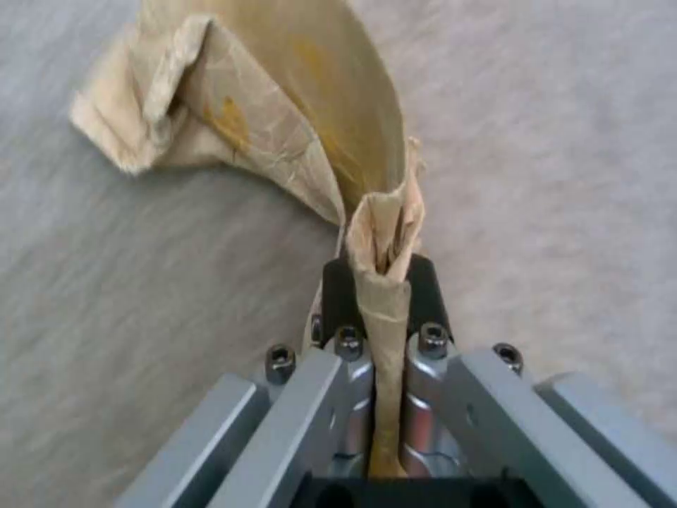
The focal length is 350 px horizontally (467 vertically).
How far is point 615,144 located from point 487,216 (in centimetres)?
10.1

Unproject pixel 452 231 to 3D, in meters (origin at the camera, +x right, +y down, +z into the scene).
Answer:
(0.047, -0.007, 0.142)

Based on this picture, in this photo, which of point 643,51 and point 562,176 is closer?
point 562,176

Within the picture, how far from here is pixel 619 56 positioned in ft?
0.698

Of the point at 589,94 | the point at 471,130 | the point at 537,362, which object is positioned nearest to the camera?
the point at 537,362

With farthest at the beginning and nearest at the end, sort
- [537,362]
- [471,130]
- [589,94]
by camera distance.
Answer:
[589,94], [471,130], [537,362]

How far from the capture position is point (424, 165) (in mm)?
147

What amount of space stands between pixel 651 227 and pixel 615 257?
0.112ft

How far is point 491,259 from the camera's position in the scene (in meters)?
0.143

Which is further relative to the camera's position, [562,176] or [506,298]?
[562,176]

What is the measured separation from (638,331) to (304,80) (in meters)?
0.171

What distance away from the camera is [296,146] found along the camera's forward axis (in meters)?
0.134

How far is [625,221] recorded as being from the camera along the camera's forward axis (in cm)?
17.3

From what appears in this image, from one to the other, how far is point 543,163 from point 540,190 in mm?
13

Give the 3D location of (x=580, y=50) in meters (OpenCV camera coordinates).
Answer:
(0.144, -0.092, 0.203)

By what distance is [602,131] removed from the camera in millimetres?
188

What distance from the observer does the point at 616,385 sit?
14.3cm

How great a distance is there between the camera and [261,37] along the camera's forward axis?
134mm

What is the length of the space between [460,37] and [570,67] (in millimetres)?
73

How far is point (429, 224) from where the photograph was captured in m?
0.140

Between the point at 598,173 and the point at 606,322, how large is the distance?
0.062m

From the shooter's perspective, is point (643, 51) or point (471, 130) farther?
point (643, 51)

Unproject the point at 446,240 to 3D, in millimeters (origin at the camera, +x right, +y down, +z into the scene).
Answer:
(44, -4, 140)
